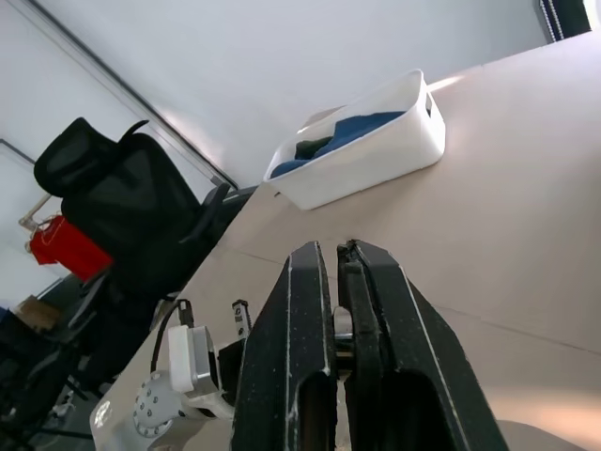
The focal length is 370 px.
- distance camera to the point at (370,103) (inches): 21.1
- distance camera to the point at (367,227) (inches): 18.9
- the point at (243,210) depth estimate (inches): 31.9
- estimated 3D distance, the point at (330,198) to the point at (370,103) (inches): 5.9
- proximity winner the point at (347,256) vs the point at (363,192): point at (347,256)
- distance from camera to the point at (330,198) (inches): 22.1
